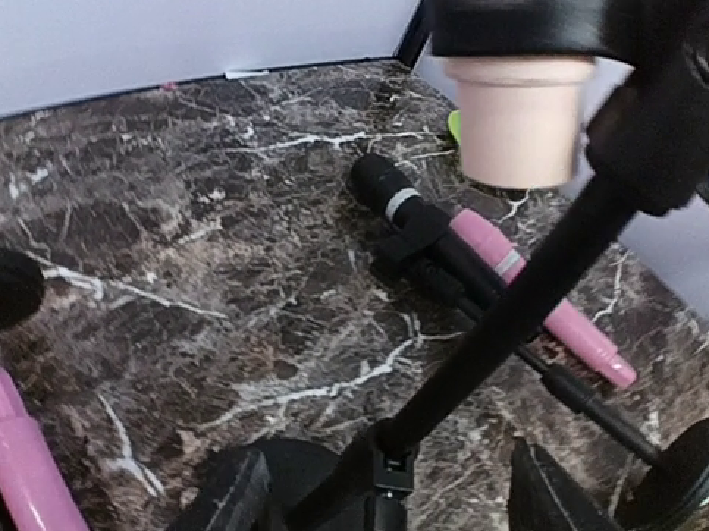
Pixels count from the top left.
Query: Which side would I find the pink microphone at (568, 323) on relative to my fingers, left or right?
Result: The pink microphone at (568, 323)? right.
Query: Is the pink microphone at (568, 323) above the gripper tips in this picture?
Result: Yes.
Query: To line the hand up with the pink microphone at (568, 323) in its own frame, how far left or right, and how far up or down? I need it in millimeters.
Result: It's 171 mm right and 186 mm down.
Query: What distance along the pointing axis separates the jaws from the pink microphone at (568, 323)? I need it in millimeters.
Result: Approx. 291 mm.
